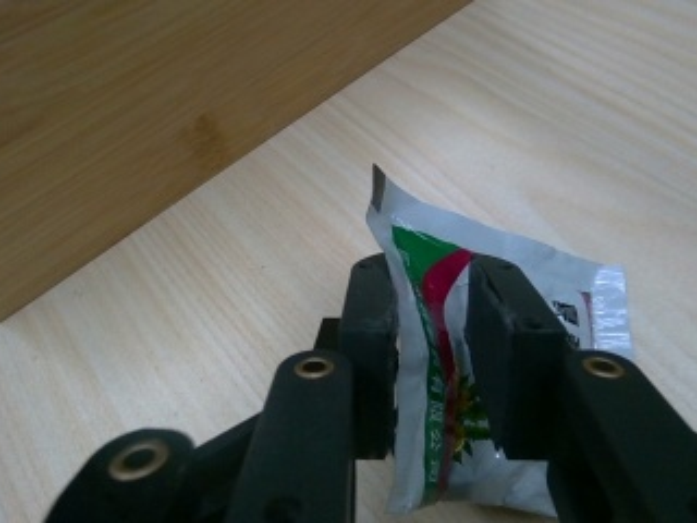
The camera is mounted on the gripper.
Measured in 3D, the distance from the surface at 103,107 to the surface at 155,192 is 3.4 cm.
The surface at 103,107 lies at roughly 13.3 cm from the camera.
The Euclidean distance from the surface at 297,125 to the surface at 421,199 measures 5.8 cm.
The vector from the surface at 674,391 to the surface at 460,229 has a length of 6.8 cm.
The distance between the lens and the surface at 547,502 is 8.5 cm.
